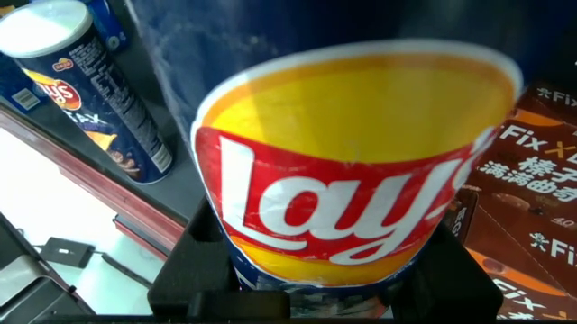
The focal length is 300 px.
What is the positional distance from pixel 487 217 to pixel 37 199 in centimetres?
173.4

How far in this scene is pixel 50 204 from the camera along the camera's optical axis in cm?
132.3

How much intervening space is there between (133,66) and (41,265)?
0.337 metres

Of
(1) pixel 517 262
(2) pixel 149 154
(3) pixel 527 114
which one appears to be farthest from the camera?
(2) pixel 149 154

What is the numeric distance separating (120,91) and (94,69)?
33 mm

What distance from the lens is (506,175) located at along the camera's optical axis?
23.8 cm

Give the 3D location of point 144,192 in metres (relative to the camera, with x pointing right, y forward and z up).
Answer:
(-0.174, 0.357, -0.038)

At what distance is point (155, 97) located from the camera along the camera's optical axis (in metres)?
0.460

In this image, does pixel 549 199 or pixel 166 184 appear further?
pixel 166 184

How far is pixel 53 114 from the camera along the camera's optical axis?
1.434 feet

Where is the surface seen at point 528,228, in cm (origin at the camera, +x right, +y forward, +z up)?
(12.4, 14.9, -3.4)

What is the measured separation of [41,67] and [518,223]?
0.315m

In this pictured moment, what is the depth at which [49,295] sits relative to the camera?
15.48 inches

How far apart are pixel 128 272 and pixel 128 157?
1.051 m

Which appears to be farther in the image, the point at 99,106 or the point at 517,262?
the point at 99,106

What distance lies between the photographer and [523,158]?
0.218 m

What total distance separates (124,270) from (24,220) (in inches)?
22.30

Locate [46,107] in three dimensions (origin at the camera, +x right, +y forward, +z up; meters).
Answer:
(-0.368, 0.445, 0.082)

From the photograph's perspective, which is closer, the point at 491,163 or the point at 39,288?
the point at 491,163

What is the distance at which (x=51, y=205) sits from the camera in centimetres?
132.0

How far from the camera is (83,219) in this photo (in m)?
1.277

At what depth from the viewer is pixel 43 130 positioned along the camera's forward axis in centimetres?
42.6

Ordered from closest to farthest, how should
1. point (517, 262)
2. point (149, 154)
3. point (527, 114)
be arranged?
1. point (517, 262)
2. point (527, 114)
3. point (149, 154)
